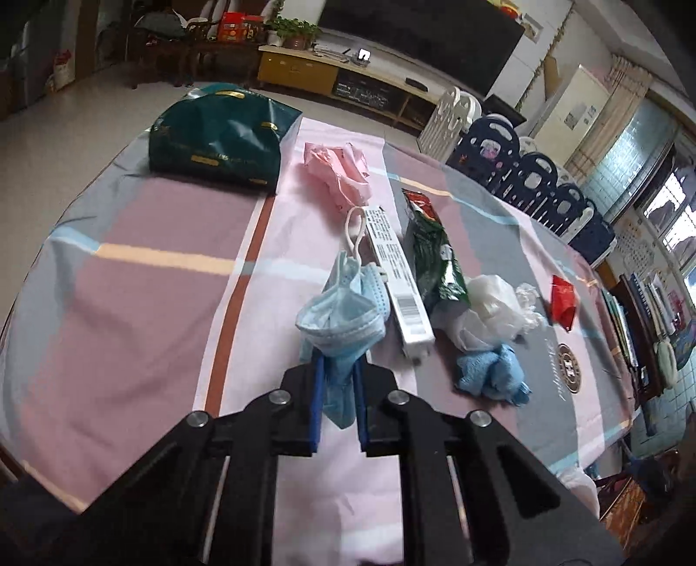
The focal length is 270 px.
| foreground pick, the white box at x=398, y=279 vs the light blue face mask at x=344, y=314 | the light blue face mask |
| Euclidean the light blue face mask at x=344, y=314–the red wrapper at x=563, y=301 | 39cm |
| Euclidean the striped cloth at x=144, y=279–the blue cloth at x=492, y=375 | 28cm |
| distance the dark green bag at x=222, y=139 to the green snack wrapper at x=435, y=257 | 22cm |
| sensor-to-dark green bag at x=222, y=139 distance | 21cm |
| the white box at x=398, y=279 / the point at x=177, y=399 distance | 17cm |
| farther from lens, the red wrapper at x=563, y=301 or the blue cloth at x=492, y=375 | the red wrapper |
